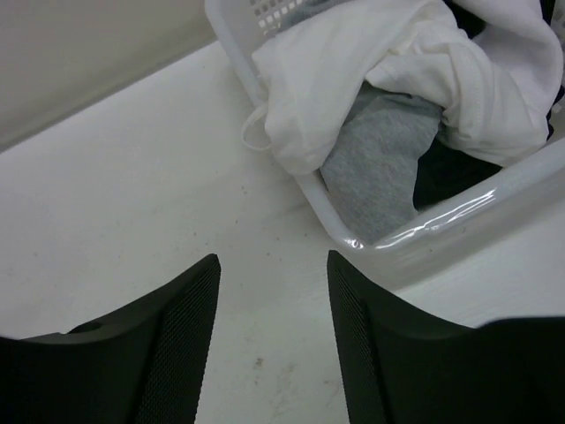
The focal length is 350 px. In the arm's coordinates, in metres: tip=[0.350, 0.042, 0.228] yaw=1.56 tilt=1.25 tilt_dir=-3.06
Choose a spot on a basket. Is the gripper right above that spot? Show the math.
Basket: at (244, 24)
Spot straight below the gripper: (338, 309)
Offset right in the image: about -0.073 m
Offset up in the image: about 0.308 m
Image right, in the arm's axes = (cos(yaw), sin(yaw)) = (cos(1.56), sin(1.56)) = (0.011, 1.000)
Image up, in the arm's axes = (-sin(yaw), cos(yaw)) = (-1.000, 0.011)
Move = offset right * image right + offset up * image up = -0.073 * (0.011, 1.000) + 0.308 * (-1.000, 0.011) = (-0.309, -0.070) m
New position = tip + move = (0.350, 0.042) + (-0.309, -0.070) = (0.041, -0.028) m
Distance to move = sqrt((-0.309)^2 + (-0.070)^2) = 0.317 m
Lined up (within 0.02 m)? 0.317 >= 0.02, so no
